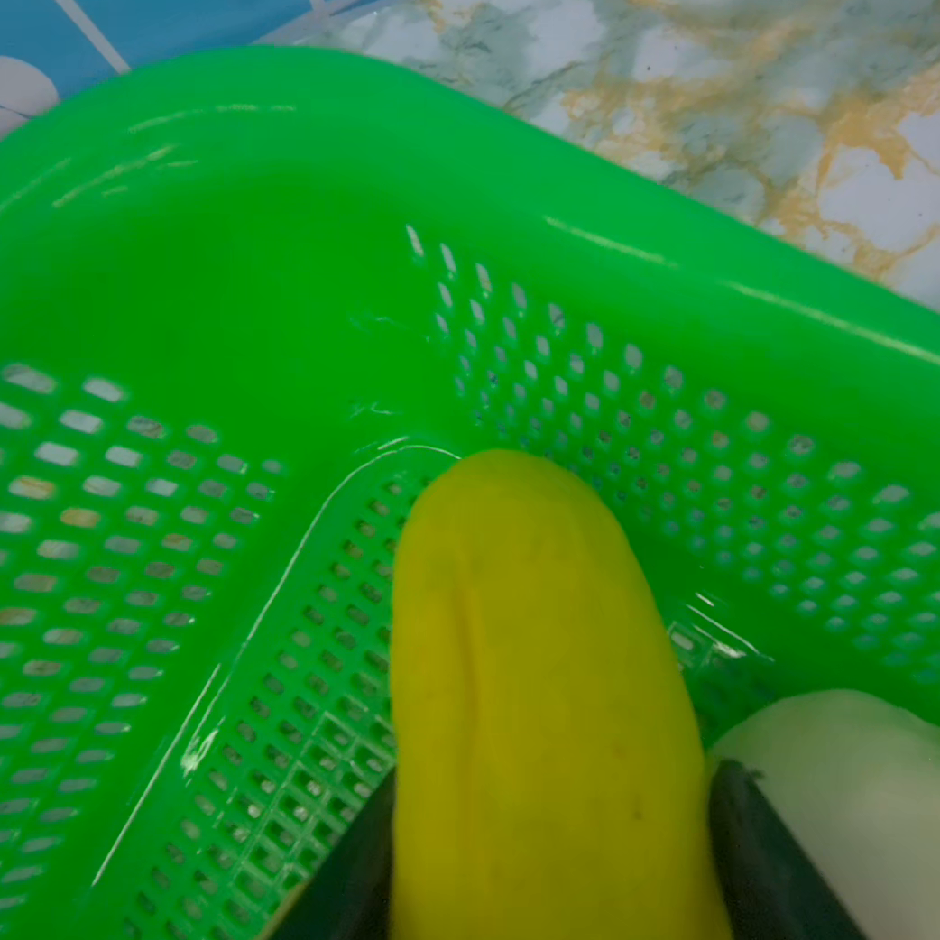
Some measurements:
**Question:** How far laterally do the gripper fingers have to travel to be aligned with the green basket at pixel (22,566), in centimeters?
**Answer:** The side-to-side move that centers the gripper on the green basket at pixel (22,566) is 10.5 cm left.

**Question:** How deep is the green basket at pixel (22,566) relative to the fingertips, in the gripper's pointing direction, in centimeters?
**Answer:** The forward offset of the green basket at pixel (22,566) from the gripper's fingertips along the gripper's axis is 3.5 cm.

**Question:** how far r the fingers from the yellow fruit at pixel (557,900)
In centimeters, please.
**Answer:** Right now, the yellow fruit at pixel (557,900) is 2.8 cm from the gripper tips.

